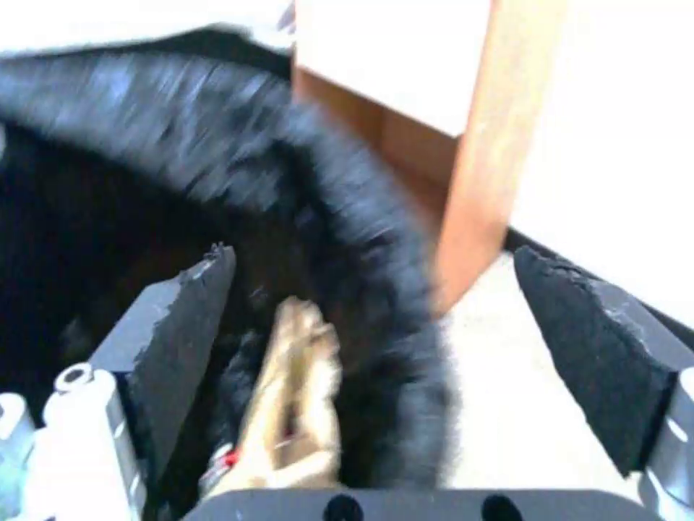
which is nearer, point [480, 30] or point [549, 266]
Checking point [480, 30] against point [549, 266], the one with less depth is point [549, 266].

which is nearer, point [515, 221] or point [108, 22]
Checking point [515, 221] against point [108, 22], the one with less depth is point [108, 22].

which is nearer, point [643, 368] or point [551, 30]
Checking point [643, 368] against point [551, 30], the one with less depth is point [643, 368].

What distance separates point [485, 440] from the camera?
The z-distance from the camera to point [485, 440] is 50.9 cm.

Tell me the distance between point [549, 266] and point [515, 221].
In the real scene, point [549, 266] and point [515, 221] are separated by 78.4 cm, point to point.

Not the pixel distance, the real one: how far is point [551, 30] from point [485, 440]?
Measured point to point, point [551, 30] and point [485, 440] are 50.5 cm apart.

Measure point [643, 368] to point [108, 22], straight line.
The straight-line distance between point [643, 368] and point [108, 22] is 63.5 cm.

